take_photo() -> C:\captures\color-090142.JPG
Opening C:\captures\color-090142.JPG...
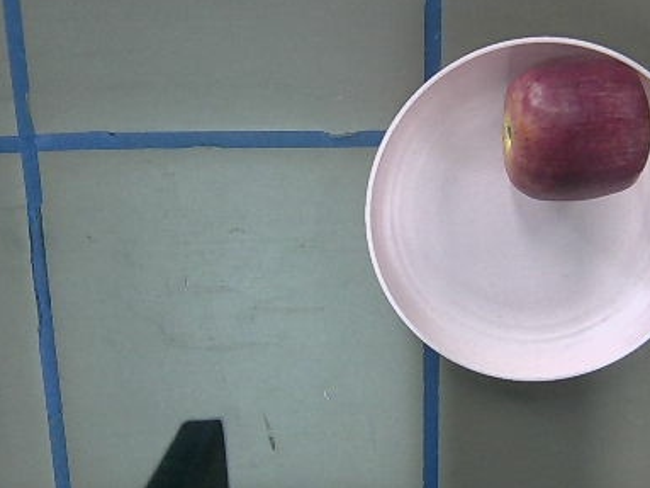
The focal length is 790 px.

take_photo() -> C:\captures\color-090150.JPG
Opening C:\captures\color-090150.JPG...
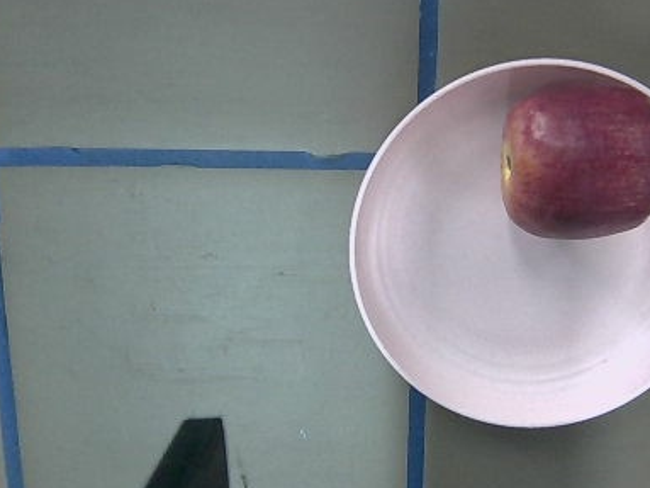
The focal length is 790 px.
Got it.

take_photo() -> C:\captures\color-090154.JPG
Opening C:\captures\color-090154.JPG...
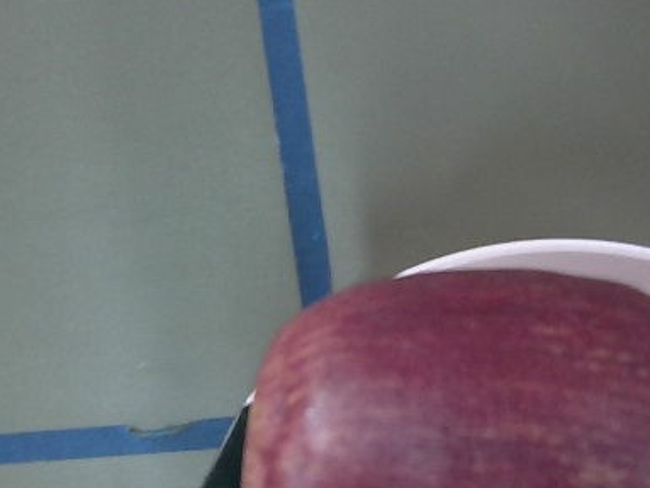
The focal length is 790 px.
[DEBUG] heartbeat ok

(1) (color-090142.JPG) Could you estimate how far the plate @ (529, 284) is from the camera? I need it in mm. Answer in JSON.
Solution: {"estimate_mm": 466}
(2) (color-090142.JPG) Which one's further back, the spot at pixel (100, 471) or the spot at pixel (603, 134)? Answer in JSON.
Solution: {"estimate": "spot at pixel (100, 471)"}
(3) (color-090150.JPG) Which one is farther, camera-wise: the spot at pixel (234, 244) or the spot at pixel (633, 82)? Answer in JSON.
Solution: {"estimate": "spot at pixel (234, 244)"}
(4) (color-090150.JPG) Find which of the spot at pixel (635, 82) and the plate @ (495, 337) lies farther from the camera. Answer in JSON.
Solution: {"estimate": "plate @ (495, 337)"}
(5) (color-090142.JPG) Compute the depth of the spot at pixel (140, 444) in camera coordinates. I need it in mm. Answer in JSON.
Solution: {"estimate_mm": 521}
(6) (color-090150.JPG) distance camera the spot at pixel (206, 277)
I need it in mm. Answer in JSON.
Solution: {"estimate_mm": 452}
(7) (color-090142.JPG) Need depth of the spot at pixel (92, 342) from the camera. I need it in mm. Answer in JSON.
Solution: {"estimate_mm": 509}
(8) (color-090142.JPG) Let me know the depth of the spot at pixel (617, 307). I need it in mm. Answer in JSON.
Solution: {"estimate_mm": 460}
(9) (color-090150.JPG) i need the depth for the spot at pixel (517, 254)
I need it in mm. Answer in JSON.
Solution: {"estimate_mm": 424}
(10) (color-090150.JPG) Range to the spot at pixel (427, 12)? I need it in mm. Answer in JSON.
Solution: {"estimate_mm": 408}
